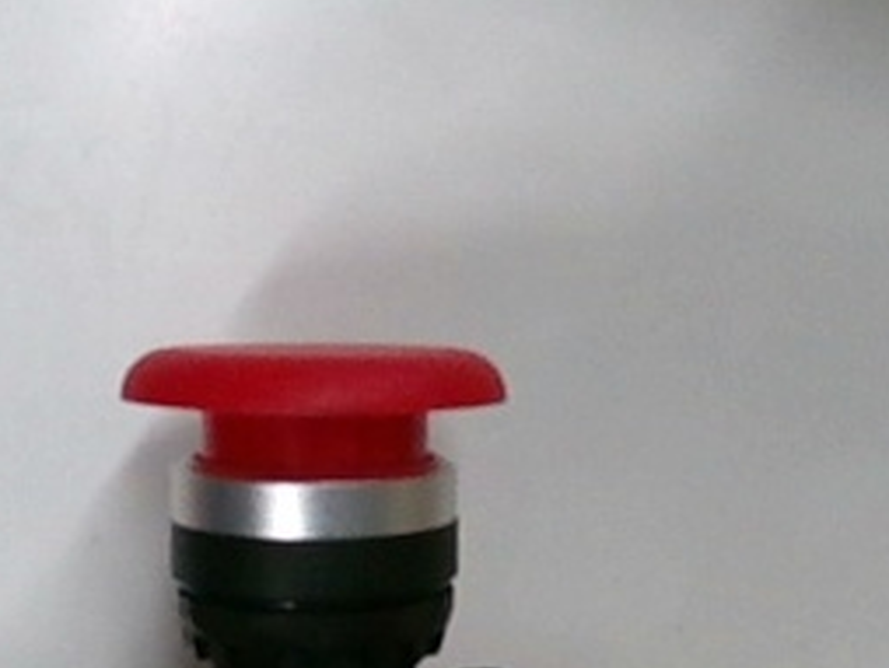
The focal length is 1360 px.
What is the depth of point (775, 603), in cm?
19.6
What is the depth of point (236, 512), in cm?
13.0
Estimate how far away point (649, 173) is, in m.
0.189
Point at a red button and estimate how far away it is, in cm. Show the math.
Position in the image: (299, 410)
Endpoints: (313, 344), (313, 480)
Size in pixels = 480 − 344 = 136 px
Physical size ≈ 1.3 cm
Distance = focal length × physical size ÷ size in pixels = 1360 × 1.3 ÷ 136 = 13.0 cm
